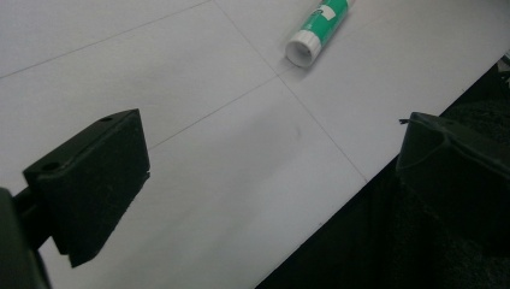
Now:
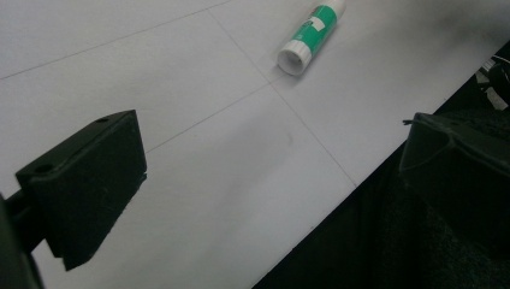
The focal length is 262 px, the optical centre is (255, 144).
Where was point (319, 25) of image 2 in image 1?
[329, 14]
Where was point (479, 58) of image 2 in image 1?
[501, 46]
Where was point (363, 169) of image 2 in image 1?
[374, 164]
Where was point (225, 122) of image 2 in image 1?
[232, 116]
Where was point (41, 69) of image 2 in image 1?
[48, 64]
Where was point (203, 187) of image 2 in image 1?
[210, 182]
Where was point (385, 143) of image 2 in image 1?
[398, 137]
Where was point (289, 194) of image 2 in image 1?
[297, 190]
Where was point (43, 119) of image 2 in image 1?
[51, 115]
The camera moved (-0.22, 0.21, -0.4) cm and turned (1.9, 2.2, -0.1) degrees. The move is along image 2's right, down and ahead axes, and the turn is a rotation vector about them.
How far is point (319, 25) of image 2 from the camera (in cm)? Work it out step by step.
Same point in image 1: (329, 14)
Lens distortion: small
With the camera's turn undone = (329, 14) rotated by (-1.9, -2.2, 0.1) degrees = (317, 26)
Disparity in x = 317 - 319 = -2 px, too small to triangulate
Depth ≈ 22.2 cm
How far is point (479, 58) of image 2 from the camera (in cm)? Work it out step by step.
Same point in image 1: (501, 46)
Lens distortion: small
With the camera's turn undone = (501, 46) rotated by (-1.9, -2.2, 0.1) degrees = (480, 59)
Disparity in x = 480 - 479 = 1 px, too small to triangulate
Depth ≈ 30.3 cm
